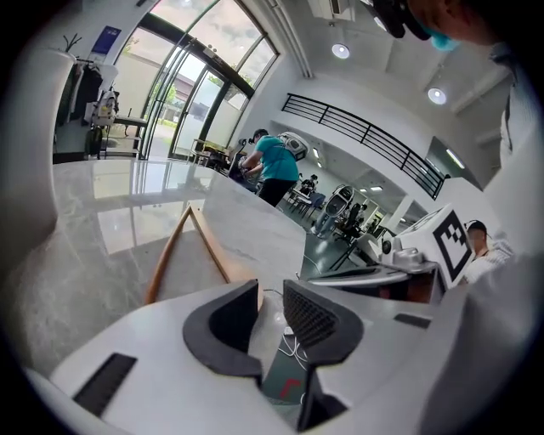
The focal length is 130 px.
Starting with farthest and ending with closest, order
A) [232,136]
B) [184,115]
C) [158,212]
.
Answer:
[232,136], [184,115], [158,212]

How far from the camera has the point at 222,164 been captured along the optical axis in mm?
2785

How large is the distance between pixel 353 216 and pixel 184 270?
11.842 feet

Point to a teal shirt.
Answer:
(273, 166)

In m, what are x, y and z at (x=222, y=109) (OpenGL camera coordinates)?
(-1.311, 2.958, -2.783)

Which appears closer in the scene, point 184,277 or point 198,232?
point 184,277

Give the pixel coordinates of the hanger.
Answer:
[209,246]

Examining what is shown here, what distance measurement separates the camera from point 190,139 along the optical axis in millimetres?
2686

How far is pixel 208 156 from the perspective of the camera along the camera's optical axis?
2.760 metres

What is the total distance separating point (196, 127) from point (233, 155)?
1.276 m

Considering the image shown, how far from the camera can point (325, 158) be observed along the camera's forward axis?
202.06 inches

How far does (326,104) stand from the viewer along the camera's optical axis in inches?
130.75

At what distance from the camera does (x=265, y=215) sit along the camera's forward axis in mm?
473

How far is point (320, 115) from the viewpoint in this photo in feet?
11.503

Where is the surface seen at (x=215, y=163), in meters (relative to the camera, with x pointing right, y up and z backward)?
(-1.278, 1.251, -2.742)

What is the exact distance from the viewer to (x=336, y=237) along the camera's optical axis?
350.8 cm

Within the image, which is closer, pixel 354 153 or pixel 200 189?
pixel 200 189

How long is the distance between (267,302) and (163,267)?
15.9cm

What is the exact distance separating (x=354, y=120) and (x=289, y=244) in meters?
4.969
